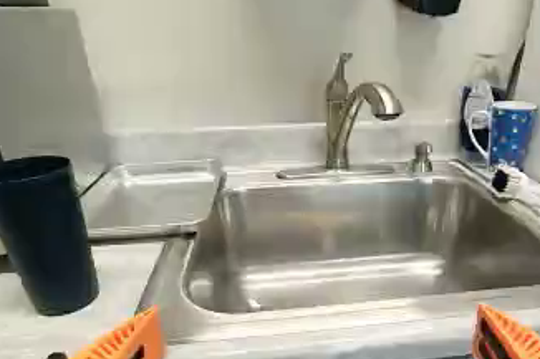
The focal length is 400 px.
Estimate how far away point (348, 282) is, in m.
0.854
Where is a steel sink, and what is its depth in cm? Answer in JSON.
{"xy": [375, 248], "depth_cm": 88.6}
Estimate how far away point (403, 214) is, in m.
0.871
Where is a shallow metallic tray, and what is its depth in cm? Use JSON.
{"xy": [153, 201], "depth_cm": 73.9}
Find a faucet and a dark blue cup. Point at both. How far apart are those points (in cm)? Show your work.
Faucet: pixel (345, 119), depth ≈ 77.0 cm
Dark blue cup: pixel (38, 237), depth ≈ 41.0 cm
Difference in the image plane ≈ 41.1 cm
Depth difference = 77.0 − 41.0 = 36.0 cm
Straight-line distance = √(difference in the image plane² + depth difference²) = √(41.1² + 36.0²) = 54.6 cm
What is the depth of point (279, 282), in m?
0.843
